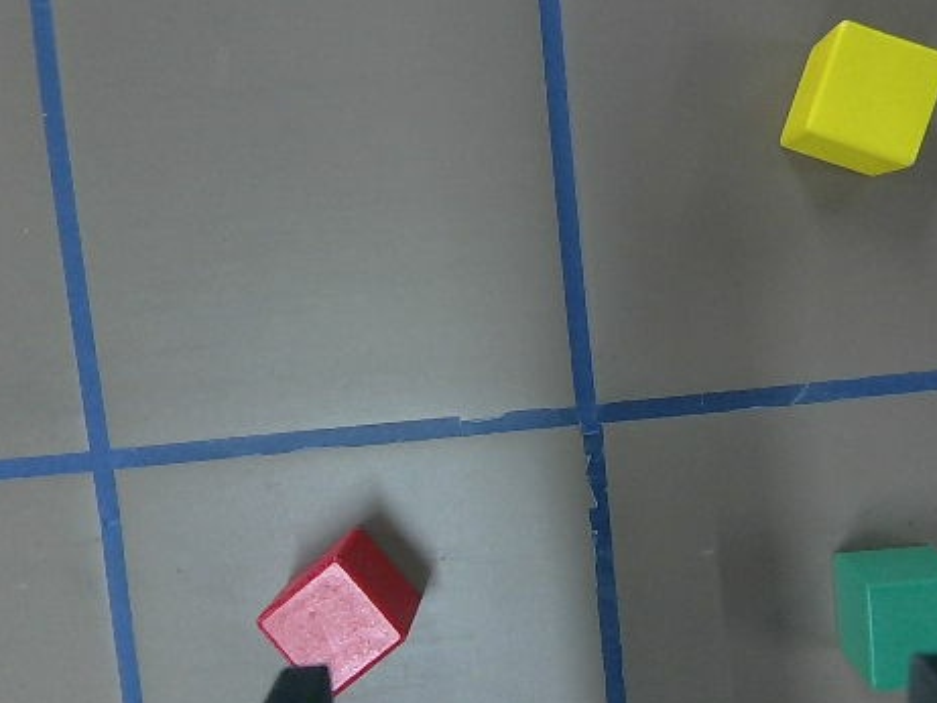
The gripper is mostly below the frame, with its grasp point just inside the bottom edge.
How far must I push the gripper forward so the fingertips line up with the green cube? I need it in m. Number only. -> 0.249
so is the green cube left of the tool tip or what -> No
